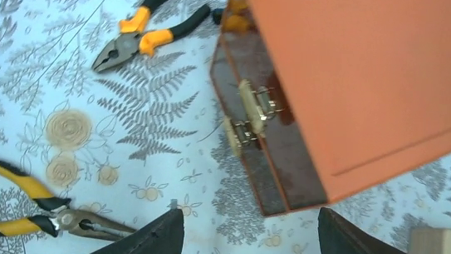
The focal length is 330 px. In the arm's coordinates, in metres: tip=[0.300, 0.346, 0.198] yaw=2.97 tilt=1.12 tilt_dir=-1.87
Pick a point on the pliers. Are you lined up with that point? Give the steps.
Pliers: pixel (132, 42)
Where the gripper would land, going straight down: (203, 234)
Gap right in the picture ~ -0.080 m
Gap up in the picture ~ 0.187 m
Picture right, in the arm's axes = (cos(yaw), sin(yaw)) = (cos(2.97), sin(2.97)) = (-0.985, 0.171)
Picture up, in the arm's axes = (-sin(yaw), cos(yaw)) = (-0.171, -0.985)
Move = gap right * picture right + gap up * picture up = -0.080 * (-0.985, 0.171) + 0.187 * (-0.171, -0.985) = (0.047, -0.198) m
Goal = tip + move = (0.300, 0.346) + (0.047, -0.198) = (0.347, 0.148) m
Distance to move = sqrt(0.047**2 + (-0.198)**2) = 0.204 m
Lined up (within 0.02 m)? 0.204 >= 0.02, so no
